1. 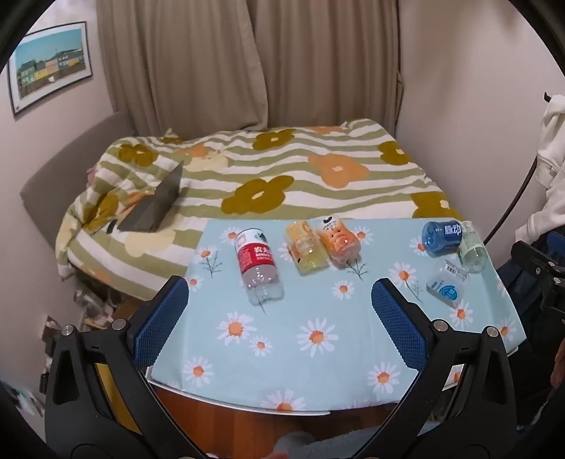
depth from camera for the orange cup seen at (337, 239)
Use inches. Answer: 15.2in
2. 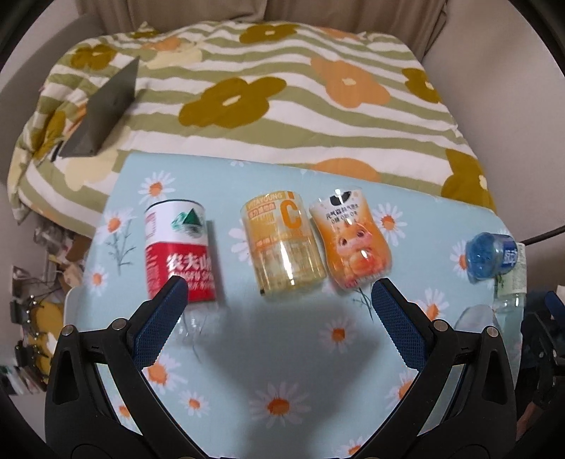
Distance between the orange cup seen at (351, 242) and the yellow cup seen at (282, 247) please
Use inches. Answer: 2.3in
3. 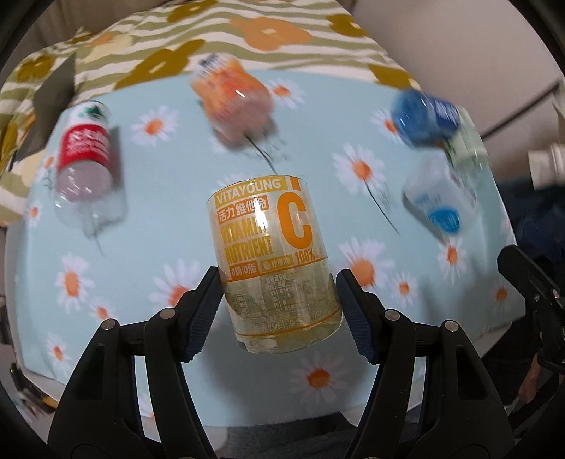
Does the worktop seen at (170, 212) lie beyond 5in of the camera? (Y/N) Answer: Y
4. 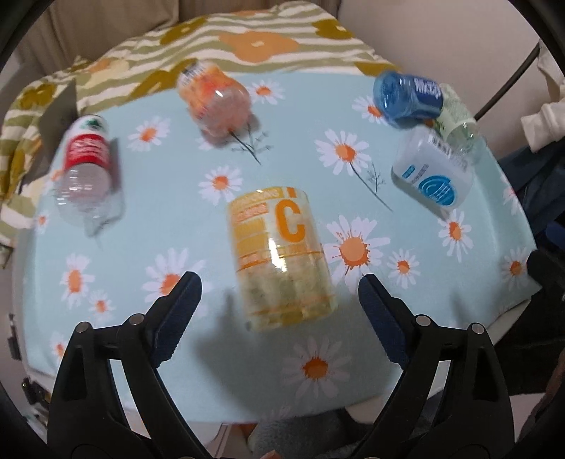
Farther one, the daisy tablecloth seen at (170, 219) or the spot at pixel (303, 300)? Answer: the daisy tablecloth seen at (170, 219)
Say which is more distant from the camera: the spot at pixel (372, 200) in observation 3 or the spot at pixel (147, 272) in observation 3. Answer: the spot at pixel (372, 200) in observation 3
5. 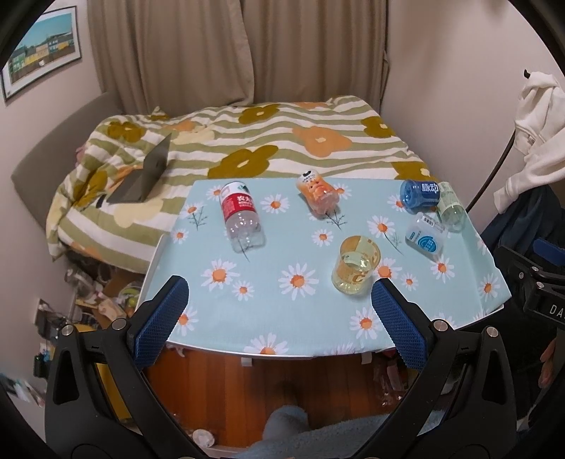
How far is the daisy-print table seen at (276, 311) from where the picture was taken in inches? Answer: 12.2in
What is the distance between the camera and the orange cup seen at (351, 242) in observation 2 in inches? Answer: 6.8in
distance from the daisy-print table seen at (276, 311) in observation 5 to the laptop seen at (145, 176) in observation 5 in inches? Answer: 28.9in
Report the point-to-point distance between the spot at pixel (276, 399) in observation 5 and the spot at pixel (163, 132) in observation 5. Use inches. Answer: 59.6in
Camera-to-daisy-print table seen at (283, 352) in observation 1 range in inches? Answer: 11.4in
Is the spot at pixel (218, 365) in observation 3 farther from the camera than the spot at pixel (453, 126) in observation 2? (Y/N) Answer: N
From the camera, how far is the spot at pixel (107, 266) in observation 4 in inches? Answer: 6.2in
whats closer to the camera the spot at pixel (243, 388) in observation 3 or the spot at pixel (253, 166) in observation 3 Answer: the spot at pixel (243, 388) in observation 3
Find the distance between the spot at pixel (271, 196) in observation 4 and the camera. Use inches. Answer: 4.9in
